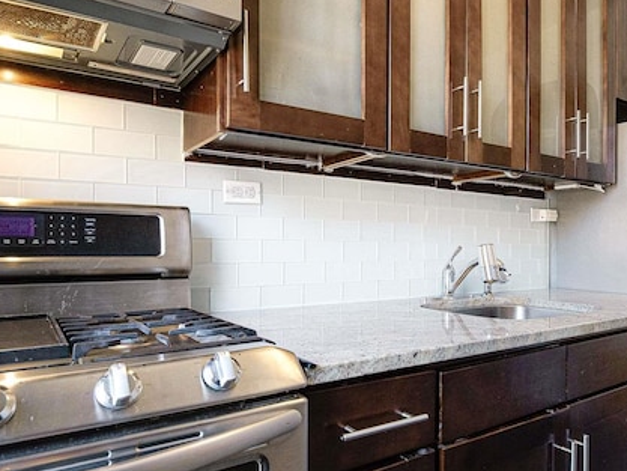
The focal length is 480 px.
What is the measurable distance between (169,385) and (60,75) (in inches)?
36.4

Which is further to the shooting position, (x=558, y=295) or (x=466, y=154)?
(x=558, y=295)

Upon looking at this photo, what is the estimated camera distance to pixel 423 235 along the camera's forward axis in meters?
1.91

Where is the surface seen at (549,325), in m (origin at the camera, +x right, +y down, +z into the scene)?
(0.63, 0.24, 1.24)

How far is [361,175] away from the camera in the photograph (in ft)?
5.71

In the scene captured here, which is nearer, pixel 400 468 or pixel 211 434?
pixel 211 434

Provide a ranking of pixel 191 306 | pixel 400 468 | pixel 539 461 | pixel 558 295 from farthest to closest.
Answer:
1. pixel 558 295
2. pixel 191 306
3. pixel 539 461
4. pixel 400 468

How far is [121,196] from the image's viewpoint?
4.31 ft

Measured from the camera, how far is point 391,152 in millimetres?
1396

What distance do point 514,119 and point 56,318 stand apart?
1.51 meters

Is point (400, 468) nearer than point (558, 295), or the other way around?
point (400, 468)

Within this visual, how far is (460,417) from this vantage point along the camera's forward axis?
1.03m

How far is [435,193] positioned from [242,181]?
843 millimetres

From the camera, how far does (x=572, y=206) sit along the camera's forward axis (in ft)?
7.60

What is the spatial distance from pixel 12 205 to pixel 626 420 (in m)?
1.77

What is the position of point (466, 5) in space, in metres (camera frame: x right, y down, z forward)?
(0.49, -0.72, 1.55)

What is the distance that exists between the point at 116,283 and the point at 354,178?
2.88 feet

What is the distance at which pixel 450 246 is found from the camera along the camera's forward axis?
199 cm

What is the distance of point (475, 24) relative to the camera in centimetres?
157

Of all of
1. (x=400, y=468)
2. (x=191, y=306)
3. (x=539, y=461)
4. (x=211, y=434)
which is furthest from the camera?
(x=191, y=306)

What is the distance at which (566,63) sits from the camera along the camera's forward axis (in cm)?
184

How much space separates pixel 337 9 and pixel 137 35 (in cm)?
52

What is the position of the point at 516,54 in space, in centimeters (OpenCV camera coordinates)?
(70, -62, 168)
